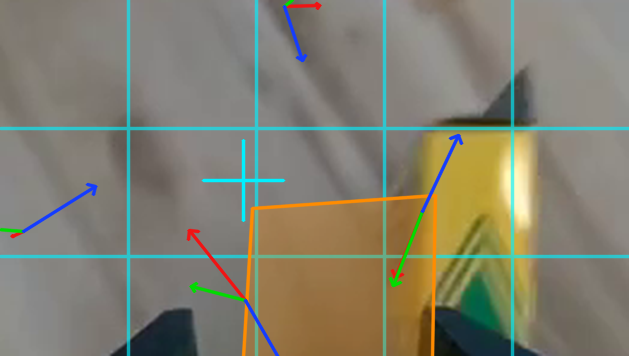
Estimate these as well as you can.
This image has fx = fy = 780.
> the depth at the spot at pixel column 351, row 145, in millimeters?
266mm.
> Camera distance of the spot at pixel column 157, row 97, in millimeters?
268mm.
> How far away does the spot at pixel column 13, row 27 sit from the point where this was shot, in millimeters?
275mm.
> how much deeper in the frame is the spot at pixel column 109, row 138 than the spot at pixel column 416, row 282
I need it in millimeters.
80mm.
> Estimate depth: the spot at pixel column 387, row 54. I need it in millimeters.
273mm.
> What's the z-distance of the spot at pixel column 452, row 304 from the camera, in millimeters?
181mm.
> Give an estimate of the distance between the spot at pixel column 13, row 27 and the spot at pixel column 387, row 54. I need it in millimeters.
134mm.
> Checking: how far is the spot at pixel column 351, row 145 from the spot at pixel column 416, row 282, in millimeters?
89mm.
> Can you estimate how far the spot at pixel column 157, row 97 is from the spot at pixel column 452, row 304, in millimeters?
135mm.
